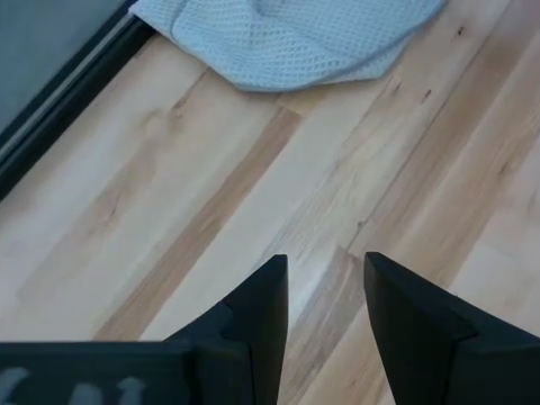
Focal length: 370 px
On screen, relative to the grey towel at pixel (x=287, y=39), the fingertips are lower.
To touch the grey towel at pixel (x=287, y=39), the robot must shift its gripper 1.4 cm to the left, 8.8 cm up and 30.2 cm forward.
